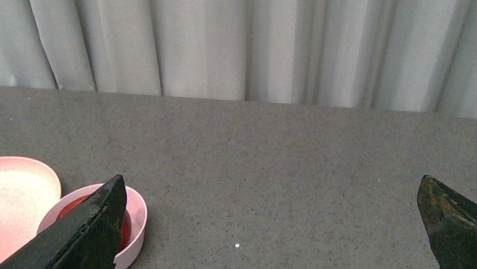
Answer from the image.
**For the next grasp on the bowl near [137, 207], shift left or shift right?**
The answer is left.

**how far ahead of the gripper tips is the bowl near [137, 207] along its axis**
Something like 232 mm.

